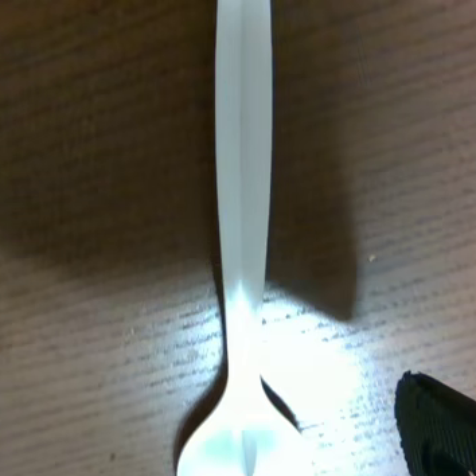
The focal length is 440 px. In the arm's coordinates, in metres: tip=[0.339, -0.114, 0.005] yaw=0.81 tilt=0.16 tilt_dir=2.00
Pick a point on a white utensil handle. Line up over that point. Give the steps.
White utensil handle: at (242, 61)
Spot straight below the gripper: (179, 352)
Gap right in the picture: about 0.012 m
Gap up in the picture: about 0.069 m
Picture right, in the arm's axes = (cos(yaw), sin(yaw)) = (cos(0.81), sin(0.81)) = (0.689, 0.724)
Picture up, in the arm's axes = (-sin(yaw), cos(yaw)) = (-0.724, 0.689)
Move = gap right * picture right + gap up * picture up = 0.012 * (0.689, 0.724) + 0.069 * (-0.724, 0.689) = (-0.042, 0.056) m
New position = tip + move = (0.339, -0.114) + (-0.042, 0.056) = (0.297, -0.058) m
Distance to move = sqrt((-0.042)^2 + 0.056^2) = 0.070 m
Already lined up (within 0.02 m)? 0.070 >= 0.02, so no
